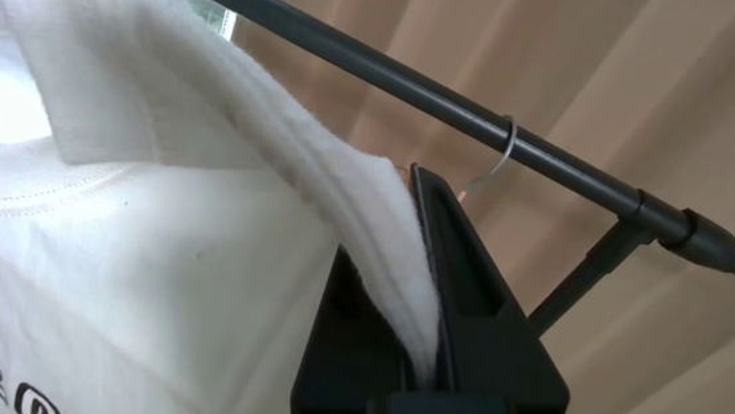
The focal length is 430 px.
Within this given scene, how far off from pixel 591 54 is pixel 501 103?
0.114 m

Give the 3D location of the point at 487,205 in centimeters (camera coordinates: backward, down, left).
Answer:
(-61.1, -0.2, -17.1)

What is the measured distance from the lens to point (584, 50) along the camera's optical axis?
48.7 centimetres

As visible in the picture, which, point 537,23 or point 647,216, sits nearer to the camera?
point 647,216

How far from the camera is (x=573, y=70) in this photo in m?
0.500

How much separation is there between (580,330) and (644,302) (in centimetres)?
10.1

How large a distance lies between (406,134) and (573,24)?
235 mm

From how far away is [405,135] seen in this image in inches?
23.00

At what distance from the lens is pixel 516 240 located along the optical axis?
0.624 metres

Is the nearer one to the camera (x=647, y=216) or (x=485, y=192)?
(x=647, y=216)

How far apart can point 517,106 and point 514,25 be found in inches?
3.83

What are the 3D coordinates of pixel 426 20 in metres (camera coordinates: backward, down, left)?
(-0.514, -0.226, -0.072)

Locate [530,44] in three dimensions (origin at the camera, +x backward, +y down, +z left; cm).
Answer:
(-50.2, -19.4, -19.5)

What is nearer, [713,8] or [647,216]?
[647,216]

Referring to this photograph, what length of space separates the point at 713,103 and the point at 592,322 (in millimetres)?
347

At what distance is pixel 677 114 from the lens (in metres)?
0.502

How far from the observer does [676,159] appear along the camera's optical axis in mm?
521

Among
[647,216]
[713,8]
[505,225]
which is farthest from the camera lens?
[505,225]

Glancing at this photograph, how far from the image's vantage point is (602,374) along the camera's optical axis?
0.711 meters

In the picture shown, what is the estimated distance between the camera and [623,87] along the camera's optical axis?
0.496 m

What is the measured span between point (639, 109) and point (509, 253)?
256 mm

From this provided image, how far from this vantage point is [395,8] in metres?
0.518

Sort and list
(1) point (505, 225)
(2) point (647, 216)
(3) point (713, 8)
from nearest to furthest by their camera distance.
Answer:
(2) point (647, 216) → (3) point (713, 8) → (1) point (505, 225)
